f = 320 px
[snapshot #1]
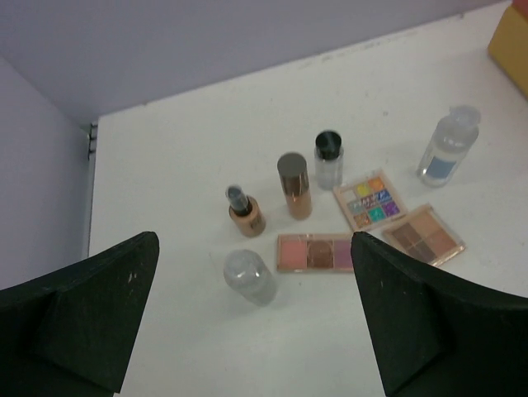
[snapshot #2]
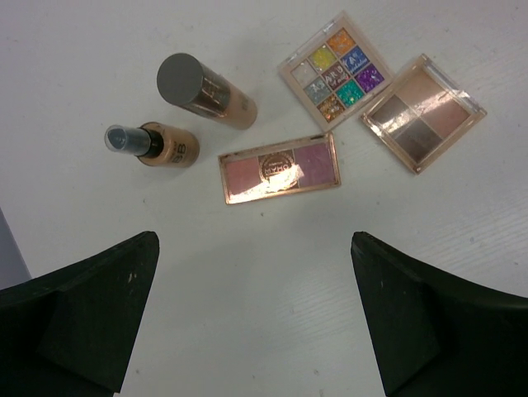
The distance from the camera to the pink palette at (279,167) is 285mm.
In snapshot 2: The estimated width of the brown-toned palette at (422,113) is 70mm.
